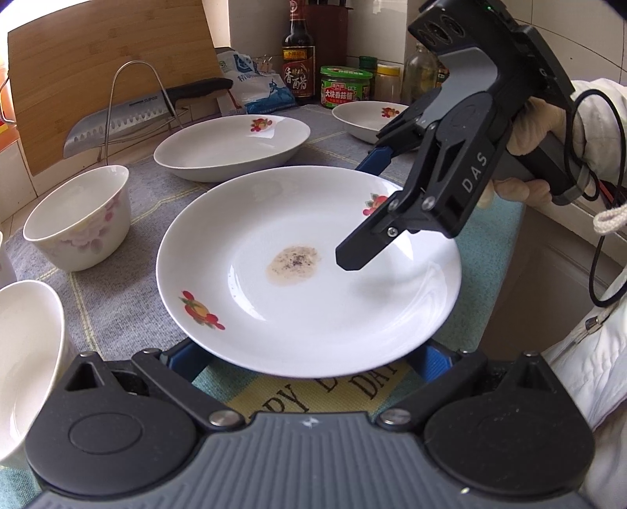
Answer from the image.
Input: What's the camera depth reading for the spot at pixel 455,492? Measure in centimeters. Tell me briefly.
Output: The depth of the spot at pixel 455,492 is 3.4 centimeters.
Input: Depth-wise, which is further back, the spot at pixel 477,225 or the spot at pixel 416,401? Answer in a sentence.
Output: Between the spot at pixel 477,225 and the spot at pixel 416,401, the more distant from the lens is the spot at pixel 477,225.
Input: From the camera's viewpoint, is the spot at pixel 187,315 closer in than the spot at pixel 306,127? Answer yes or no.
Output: yes
